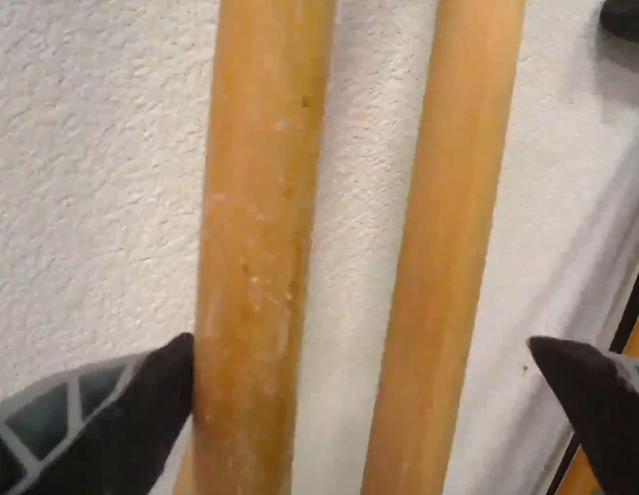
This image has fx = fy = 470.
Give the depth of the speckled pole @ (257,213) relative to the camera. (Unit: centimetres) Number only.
8.6
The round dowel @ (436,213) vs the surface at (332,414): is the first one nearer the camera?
Yes
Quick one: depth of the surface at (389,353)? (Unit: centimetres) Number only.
15.9
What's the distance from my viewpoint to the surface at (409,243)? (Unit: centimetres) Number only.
15.3
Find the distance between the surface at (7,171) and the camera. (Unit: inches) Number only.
6.2
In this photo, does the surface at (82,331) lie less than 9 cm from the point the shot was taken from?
No
